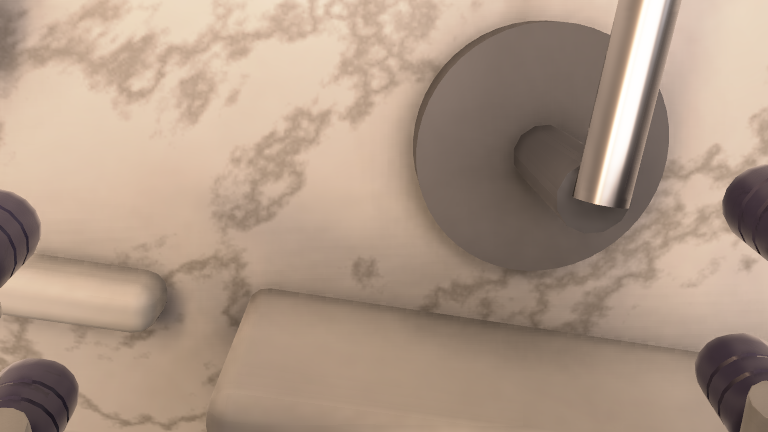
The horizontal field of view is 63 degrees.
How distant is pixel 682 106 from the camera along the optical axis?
0.935 feet

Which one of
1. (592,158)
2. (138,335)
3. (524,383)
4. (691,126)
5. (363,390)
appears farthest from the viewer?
(138,335)

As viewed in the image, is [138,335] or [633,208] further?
[138,335]

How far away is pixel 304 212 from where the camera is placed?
0.972 feet

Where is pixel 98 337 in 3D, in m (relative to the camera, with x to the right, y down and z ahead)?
(-0.144, 0.061, 0.314)

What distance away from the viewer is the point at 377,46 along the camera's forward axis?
10.74 inches

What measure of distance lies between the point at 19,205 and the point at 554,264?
8.44 inches

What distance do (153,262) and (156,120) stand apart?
7.0 cm

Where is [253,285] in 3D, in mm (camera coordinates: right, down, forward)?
(-65, 34, 308)

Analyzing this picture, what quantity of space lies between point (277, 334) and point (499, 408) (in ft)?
0.320

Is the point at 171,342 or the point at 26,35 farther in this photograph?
the point at 171,342

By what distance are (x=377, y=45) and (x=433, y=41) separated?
2.5 cm

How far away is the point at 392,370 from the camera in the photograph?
0.844 ft

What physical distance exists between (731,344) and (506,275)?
0.394ft

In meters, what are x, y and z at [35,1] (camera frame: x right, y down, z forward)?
(-0.148, -0.091, 0.263)

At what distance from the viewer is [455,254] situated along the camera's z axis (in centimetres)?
30.5

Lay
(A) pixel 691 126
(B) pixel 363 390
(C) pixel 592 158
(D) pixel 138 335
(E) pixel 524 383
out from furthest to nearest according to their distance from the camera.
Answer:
(D) pixel 138 335, (A) pixel 691 126, (E) pixel 524 383, (B) pixel 363 390, (C) pixel 592 158

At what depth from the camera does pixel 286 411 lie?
0.224 metres

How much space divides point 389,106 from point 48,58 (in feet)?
0.493

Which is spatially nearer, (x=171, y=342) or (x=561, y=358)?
(x=561, y=358)

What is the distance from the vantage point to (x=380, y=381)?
24.8 centimetres

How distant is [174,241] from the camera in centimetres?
29.9

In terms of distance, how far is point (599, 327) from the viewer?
320mm
